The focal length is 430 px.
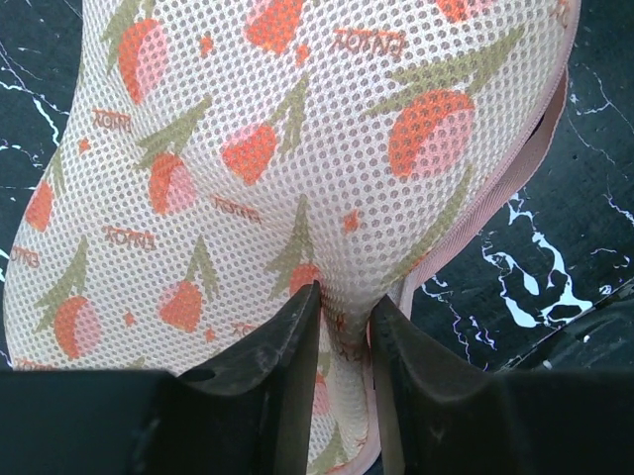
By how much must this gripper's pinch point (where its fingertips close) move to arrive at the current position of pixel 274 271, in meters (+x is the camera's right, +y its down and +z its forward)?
(-0.025, -0.007, 0.014)

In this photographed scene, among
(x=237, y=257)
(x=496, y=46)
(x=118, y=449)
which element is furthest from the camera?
(x=237, y=257)

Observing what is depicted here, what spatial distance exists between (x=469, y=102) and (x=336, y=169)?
0.138ft

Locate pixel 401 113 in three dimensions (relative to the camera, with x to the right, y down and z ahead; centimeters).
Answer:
(2.4, -3.5, 11.9)

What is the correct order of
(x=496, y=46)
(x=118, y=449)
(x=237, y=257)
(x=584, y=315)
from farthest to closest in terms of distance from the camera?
(x=584, y=315) → (x=237, y=257) → (x=496, y=46) → (x=118, y=449)

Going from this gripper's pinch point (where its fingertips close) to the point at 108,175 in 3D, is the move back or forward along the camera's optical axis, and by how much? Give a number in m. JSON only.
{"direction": "forward", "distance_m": 0.024}

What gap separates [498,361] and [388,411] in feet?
0.597

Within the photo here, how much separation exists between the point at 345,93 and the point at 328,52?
0.046 ft

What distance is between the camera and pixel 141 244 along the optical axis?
0.175 metres

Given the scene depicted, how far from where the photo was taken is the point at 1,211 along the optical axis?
0.224 meters

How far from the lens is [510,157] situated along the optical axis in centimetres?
12.9

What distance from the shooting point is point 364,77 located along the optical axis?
0.122 m

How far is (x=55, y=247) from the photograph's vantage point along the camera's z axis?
0.184m

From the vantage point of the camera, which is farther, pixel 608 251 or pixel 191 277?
pixel 608 251

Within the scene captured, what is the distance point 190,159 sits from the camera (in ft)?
0.508

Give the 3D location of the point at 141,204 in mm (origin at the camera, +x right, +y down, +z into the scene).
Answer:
(-68, -13, 171)

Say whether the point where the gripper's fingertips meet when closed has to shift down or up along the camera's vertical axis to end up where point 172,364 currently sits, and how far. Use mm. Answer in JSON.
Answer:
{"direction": "down", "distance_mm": 34}

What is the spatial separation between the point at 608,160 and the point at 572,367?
0.403ft

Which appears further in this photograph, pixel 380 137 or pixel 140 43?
pixel 140 43

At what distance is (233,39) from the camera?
141mm

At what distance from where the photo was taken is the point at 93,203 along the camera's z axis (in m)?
0.176

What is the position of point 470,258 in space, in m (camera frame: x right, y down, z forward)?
(0.081, 0.011, 0.220)

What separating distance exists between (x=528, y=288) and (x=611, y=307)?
52 millimetres

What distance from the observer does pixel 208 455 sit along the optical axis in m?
0.051

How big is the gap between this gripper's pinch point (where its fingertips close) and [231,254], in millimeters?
47

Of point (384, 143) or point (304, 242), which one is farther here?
point (304, 242)

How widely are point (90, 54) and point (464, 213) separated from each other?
5.86 inches
